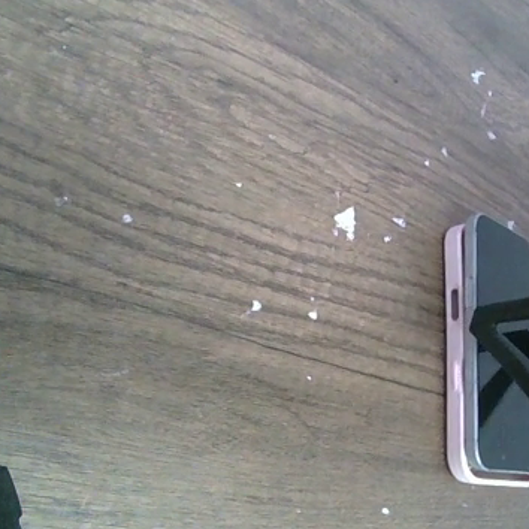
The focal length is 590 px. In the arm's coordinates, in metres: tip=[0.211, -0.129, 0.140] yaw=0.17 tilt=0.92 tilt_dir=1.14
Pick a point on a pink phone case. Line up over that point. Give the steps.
Pink phone case: at (461, 401)
Going straight down, the gripper lands at: (52, 476)
Gap right in the picture ≈ 0.214 m
Gap up in the picture ≈ 0.034 m
Picture right, in the arm's axes = (cos(yaw), sin(yaw)) = (cos(0.17), sin(0.17)) = (0.986, 0.169)
Picture up, in the arm's axes = (-sin(yaw), cos(yaw)) = (-0.169, 0.986)
Move = gap right * picture right + gap up * picture up = 0.214 * (0.986, 0.169) + 0.034 * (-0.169, 0.986) = (0.205, 0.070) m
Goal = tip + move = (0.211, -0.129) + (0.205, 0.070) = (0.416, -0.059) m
Length of the move = sqrt(0.205^2 + 0.070^2) = 0.217 m
Lined up before moving (within 0.02 m)? 0.217 >= 0.02, so no
